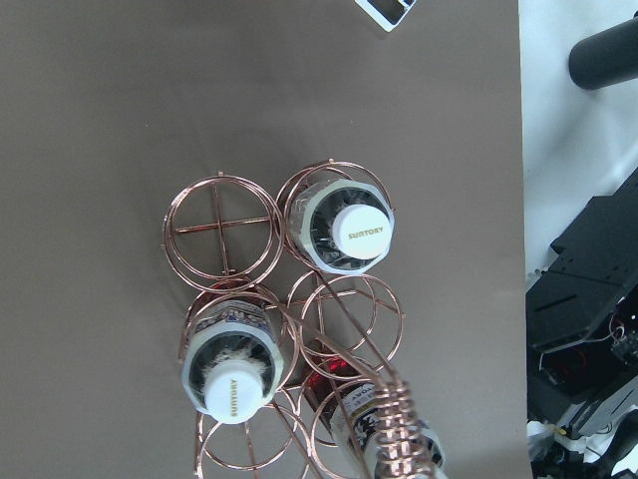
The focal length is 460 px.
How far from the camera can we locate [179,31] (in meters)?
0.422

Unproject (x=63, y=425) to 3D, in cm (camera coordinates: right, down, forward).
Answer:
(-23.7, 17.0, 42.7)

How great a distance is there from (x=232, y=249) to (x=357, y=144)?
0.165 meters

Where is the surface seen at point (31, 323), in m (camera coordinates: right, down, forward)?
(-0.258, 0.073, 0.413)

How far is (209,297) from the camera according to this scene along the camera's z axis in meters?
0.445

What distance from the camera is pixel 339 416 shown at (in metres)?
0.377

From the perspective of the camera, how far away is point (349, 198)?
0.288 meters

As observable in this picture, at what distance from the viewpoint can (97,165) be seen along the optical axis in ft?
1.362

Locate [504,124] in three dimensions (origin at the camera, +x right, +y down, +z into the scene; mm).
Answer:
(205, -131, 513)

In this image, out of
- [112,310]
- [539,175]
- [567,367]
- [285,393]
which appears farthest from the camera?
[539,175]

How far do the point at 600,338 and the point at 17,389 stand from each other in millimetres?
653

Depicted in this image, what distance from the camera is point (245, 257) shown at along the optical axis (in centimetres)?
45.6

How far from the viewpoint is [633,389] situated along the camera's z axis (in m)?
0.527

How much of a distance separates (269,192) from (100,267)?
171mm

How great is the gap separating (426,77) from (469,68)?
0.169 feet

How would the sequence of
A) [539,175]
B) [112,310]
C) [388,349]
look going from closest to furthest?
[112,310] → [388,349] → [539,175]

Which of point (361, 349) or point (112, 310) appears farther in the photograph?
point (361, 349)

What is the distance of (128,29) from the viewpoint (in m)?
0.412

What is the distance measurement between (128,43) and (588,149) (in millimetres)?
607

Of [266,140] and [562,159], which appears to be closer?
[266,140]

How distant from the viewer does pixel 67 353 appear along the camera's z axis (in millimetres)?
423

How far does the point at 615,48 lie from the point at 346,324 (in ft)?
1.567

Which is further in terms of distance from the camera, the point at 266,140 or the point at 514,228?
the point at 514,228
